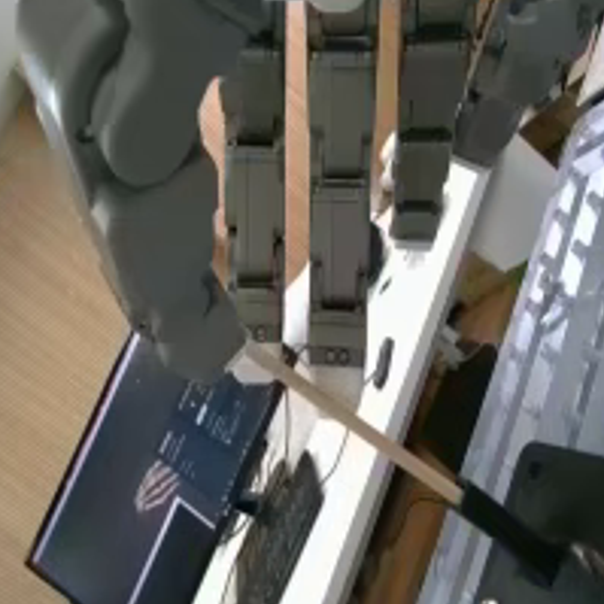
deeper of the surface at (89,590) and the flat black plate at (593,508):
The surface at (89,590)
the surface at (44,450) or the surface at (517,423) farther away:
The surface at (44,450)
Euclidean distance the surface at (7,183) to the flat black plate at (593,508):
3031 millimetres
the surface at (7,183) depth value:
2480 millimetres
